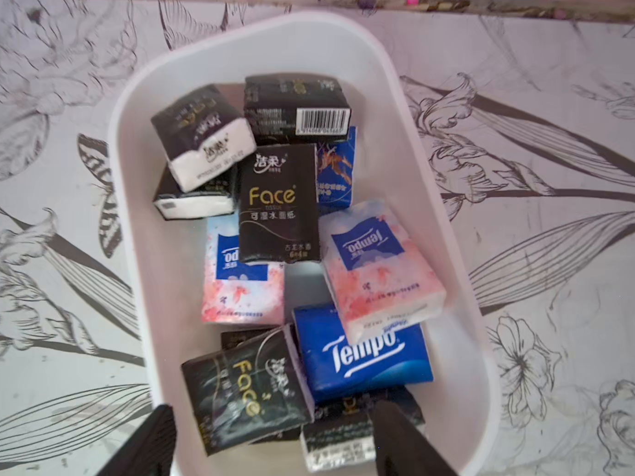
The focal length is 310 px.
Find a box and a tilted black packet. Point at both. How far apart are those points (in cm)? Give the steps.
Box: at (152, 263), depth: about 17.6 cm
Tilted black packet: at (246, 390), depth: about 16.7 cm
Offset across the image: about 8.4 cm
Depth offset = 17.6 - 16.7 = 0.9 cm
Total distance = sqrt(offset across the image^2 + depth offset^2) = sqrt(8.4^2 + 0.9^2) = 8.4 cm
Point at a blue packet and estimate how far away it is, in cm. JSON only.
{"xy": [361, 357], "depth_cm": 18.1}
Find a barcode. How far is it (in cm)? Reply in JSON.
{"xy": [320, 119], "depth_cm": 18.2}
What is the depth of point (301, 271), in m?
0.224
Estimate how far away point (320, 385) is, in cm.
18.1
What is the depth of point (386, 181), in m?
0.212
